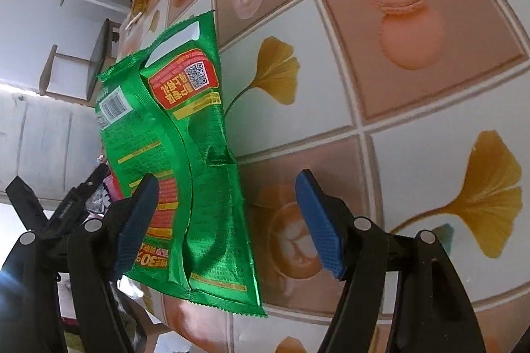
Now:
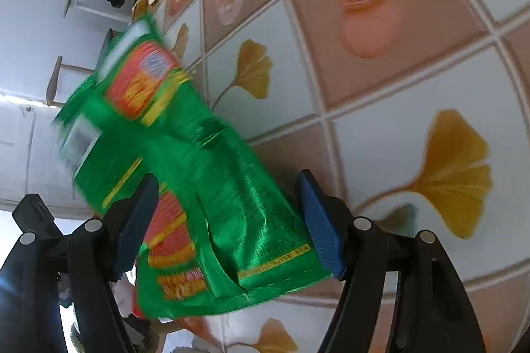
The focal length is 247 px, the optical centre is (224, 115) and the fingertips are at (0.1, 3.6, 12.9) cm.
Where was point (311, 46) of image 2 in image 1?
[345, 50]
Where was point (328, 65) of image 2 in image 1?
[365, 73]
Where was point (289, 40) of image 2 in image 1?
[321, 42]
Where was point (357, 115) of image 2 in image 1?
[397, 131]
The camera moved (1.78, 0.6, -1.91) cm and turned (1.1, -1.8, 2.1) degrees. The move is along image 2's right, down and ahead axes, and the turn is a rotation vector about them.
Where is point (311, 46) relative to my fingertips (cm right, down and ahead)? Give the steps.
In image 1: (345, 50)
Lens distortion: too large to triangulate
Estimated depth ≈ 14.0 cm
Right of the camera ≈ 5.3 cm
Down from the camera ≈ -4.2 cm
Offset = (right, down, depth) − fingertips = (5.3, -4.2, 14.0) − (0.1, 3.6, 12.9) = (5.2, -7.8, 1.1) cm
Would the fingertips close on that exact spot? no
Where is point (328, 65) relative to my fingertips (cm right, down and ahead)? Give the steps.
In image 1: (365, 73)
Lens distortion: too large to triangulate
Estimated depth ≈ 12.9 cm
Right of the camera ≈ 5.9 cm
Down from the camera ≈ -2.8 cm
Offset = (right, down, depth) − fingertips = (5.9, -2.8, 12.9) − (0.1, 3.6, 12.9) = (5.8, -6.4, 0.0) cm
Would the fingertips close on that exact spot? no
